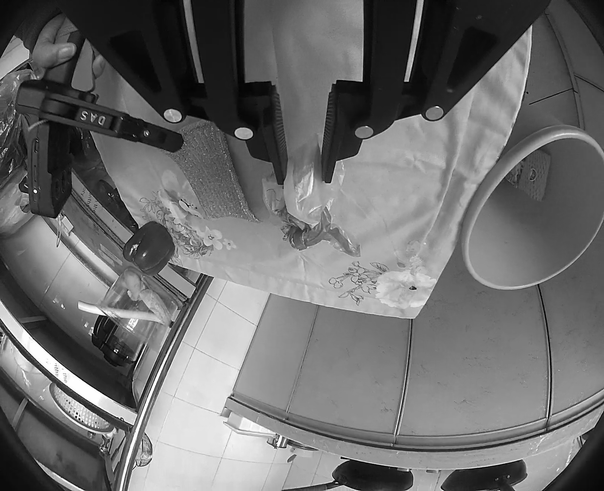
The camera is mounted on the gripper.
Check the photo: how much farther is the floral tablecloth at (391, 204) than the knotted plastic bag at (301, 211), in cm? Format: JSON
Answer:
{"estimate_cm": 8.2}
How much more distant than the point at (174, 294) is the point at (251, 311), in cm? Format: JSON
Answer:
{"estimate_cm": 59.9}
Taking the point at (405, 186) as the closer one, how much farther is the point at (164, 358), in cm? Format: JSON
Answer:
{"estimate_cm": 24.3}
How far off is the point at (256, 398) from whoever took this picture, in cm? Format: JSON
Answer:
{"estimate_cm": 75.4}
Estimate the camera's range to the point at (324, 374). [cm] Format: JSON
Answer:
{"estimate_cm": 66.2}
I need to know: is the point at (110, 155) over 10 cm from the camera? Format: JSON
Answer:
{"estimate": true}
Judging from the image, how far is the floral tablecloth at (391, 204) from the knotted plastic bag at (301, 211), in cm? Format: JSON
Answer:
{"estimate_cm": 11.7}
